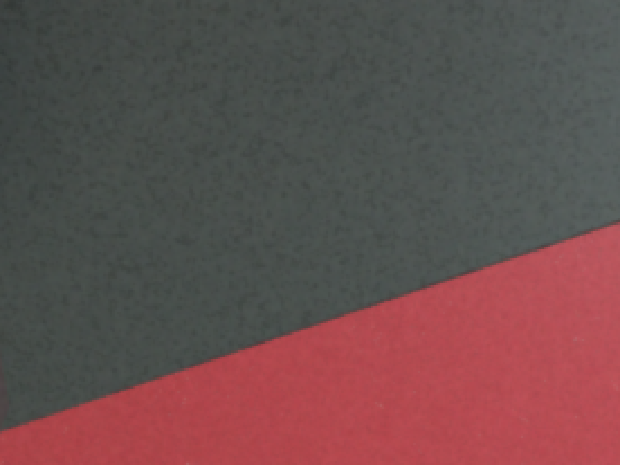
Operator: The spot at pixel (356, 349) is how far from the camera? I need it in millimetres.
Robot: 1124 millimetres
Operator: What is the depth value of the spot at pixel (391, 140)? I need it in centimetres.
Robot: 23.4 centimetres
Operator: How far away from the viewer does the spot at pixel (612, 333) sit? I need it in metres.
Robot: 1.101 metres
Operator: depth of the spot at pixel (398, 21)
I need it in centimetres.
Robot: 22.2 centimetres
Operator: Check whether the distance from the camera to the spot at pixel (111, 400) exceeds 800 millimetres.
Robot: Yes
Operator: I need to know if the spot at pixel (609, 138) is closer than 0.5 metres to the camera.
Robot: Yes
